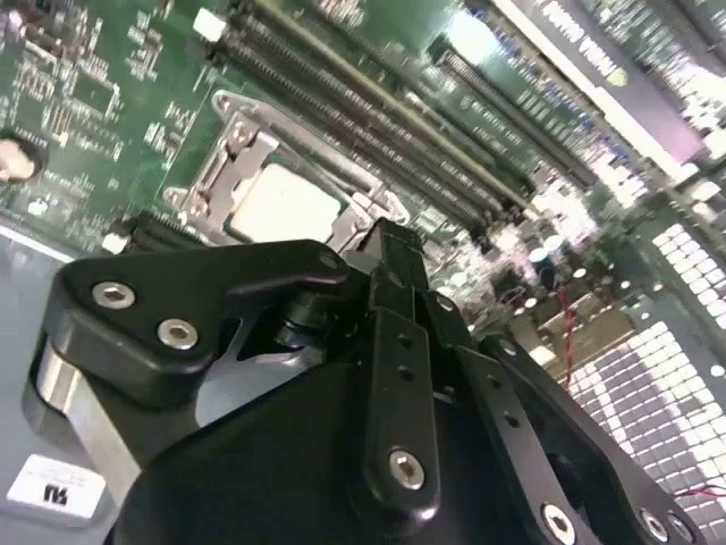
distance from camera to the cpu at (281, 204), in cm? about 21.1 centimeters
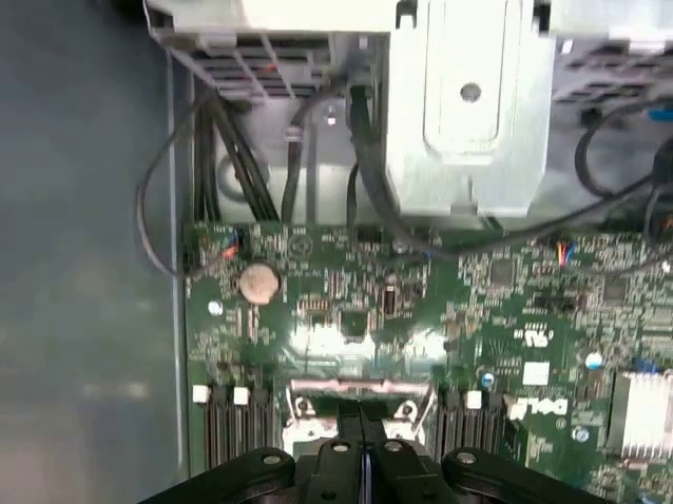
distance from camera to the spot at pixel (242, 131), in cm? about 22.6 centimeters
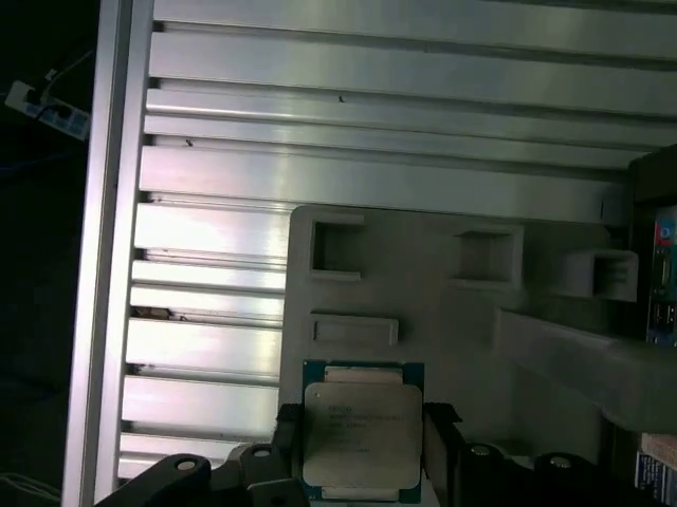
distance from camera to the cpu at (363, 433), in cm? about 14.7 centimeters
